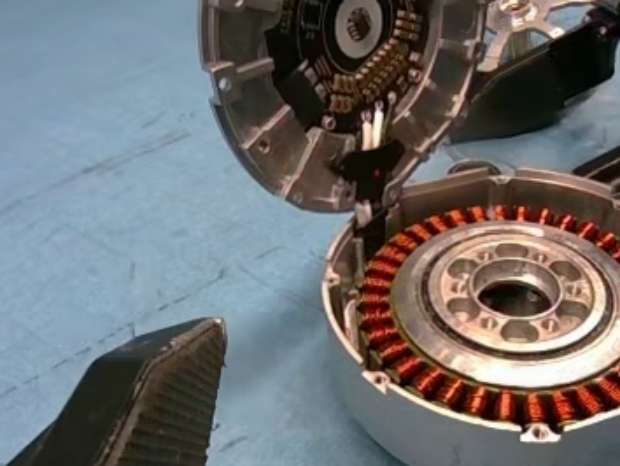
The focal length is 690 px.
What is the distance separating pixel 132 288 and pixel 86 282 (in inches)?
0.60

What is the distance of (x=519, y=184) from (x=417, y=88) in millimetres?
40

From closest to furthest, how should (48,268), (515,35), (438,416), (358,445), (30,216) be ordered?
(438,416), (358,445), (48,268), (30,216), (515,35)

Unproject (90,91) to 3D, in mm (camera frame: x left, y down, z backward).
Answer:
(97, -62, -326)

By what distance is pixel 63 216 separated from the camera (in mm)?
249

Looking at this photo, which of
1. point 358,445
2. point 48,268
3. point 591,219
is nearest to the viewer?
point 358,445

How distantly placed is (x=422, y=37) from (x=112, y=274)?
0.118 metres

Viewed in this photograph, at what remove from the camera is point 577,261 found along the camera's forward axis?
16.7 cm

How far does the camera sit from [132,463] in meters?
0.073

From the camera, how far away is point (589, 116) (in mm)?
276

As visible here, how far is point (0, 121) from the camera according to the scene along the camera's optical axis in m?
0.308

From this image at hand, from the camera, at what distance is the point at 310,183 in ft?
0.558

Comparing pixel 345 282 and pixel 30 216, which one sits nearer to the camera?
pixel 345 282

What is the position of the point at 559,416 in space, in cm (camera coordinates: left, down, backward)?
(-5.1, 3.7, -13.4)

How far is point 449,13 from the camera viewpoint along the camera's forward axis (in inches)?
7.18

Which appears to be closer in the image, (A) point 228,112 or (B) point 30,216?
(A) point 228,112

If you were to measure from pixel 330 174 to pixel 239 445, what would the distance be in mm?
70

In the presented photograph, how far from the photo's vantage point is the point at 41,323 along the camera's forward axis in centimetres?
20.7

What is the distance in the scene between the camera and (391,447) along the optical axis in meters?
0.148

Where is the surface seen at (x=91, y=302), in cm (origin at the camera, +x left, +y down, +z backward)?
(6.4, 2.1, -21.2)

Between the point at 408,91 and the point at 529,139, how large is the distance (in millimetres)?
99

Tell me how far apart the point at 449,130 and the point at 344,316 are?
2.57 inches
